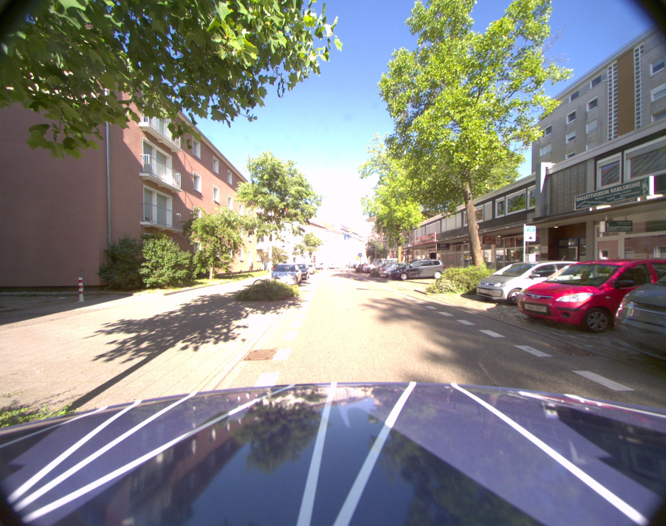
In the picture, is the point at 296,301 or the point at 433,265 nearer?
the point at 296,301

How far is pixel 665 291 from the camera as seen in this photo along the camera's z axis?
3.59 metres

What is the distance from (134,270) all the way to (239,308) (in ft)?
20.4

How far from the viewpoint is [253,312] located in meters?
7.92

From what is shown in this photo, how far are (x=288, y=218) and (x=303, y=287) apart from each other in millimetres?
5168

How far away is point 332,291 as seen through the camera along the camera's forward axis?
13.2 metres

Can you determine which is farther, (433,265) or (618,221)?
(433,265)

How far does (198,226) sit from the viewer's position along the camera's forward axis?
1560 centimetres

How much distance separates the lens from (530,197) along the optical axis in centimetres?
1624

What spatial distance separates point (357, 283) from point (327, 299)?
7.60 metres

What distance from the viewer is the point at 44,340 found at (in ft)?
16.5

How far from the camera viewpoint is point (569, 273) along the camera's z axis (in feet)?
20.3

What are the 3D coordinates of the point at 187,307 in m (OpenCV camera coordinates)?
(-5.50, 1.57, 8.79)

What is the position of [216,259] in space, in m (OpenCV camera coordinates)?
(-9.12, -0.47, 18.12)

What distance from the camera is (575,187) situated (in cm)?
1321

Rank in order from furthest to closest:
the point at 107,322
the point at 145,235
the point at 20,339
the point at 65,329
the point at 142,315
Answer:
the point at 145,235 > the point at 142,315 > the point at 107,322 > the point at 65,329 > the point at 20,339

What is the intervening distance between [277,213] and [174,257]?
5682 millimetres

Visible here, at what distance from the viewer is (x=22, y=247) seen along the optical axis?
10683 millimetres

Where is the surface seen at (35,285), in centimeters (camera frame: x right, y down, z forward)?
(-1373, 93, 1074)

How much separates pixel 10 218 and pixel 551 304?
20.7 m

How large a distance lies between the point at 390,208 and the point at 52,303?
2325 cm

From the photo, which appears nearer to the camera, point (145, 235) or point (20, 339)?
point (20, 339)

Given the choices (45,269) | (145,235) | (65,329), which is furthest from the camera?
(145,235)
